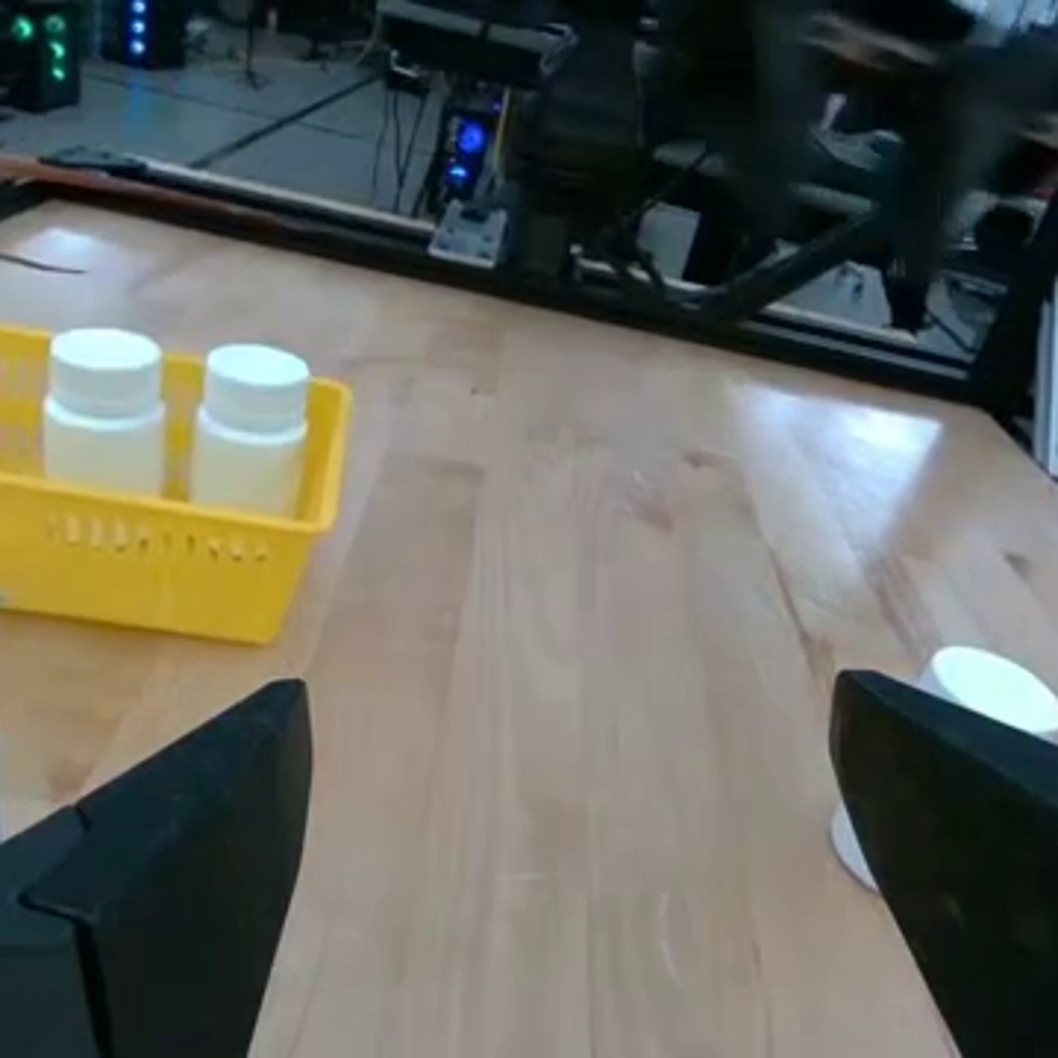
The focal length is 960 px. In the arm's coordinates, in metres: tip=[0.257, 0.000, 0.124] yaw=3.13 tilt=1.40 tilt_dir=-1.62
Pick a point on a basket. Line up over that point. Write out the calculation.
Basket: at (180, 421)
Where the gripper would land: below the image
Offset right in the image ≈ -0.106 m
Offset up in the image ≈ 0.244 m
Image right, in the arm's axes = (cos(yaw), sin(yaw)) = (cos(3.13), sin(3.13)) = (-1.000, 0.012)
Image up, in the arm's axes = (-sin(yaw), cos(yaw)) = (-0.012, -1.000)
Move = offset right × image right + offset up × image up = -0.106 × (-1.000, 0.012) + 0.244 × (-0.012, -1.000) = (0.103, -0.245) m
New position = tip + move = (0.257, 0.000) + (0.103, -0.245) = (0.360, -0.245) m
Length of the move = √(0.103² + (-0.245)²) = 0.266 m
Lined up before moving (within 0.02 m)? 0.266 ≥ 0.02, so no
